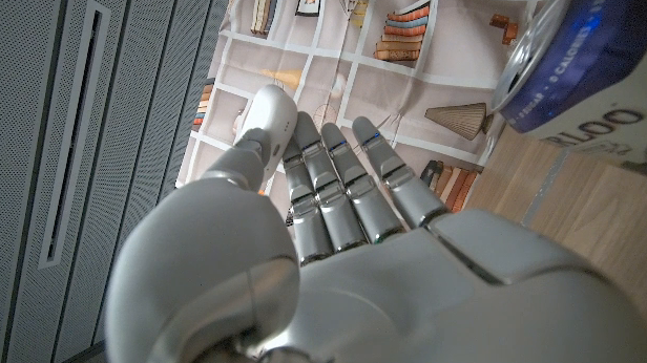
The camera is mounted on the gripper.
The point at (330,21): more than 40 cm from the lens or not? Yes or no? Answer: Yes.
What distance is there between the point at (137,153) and the point at (148,147)? Answer: ~7 cm.
I'd like to know the distance between the point at (147,194) and the point at (47,318). Answer: ~75 cm.
what depth is the point at (151,126) at Answer: ~133 cm.
What's the camera's distance to the point at (137,153)? Answer: ~132 cm.
The point at (116,220) is how far from the camera? Answer: ~135 cm.
How far is the point at (147,194) from where the picture was taken? Answer: ~146 cm.
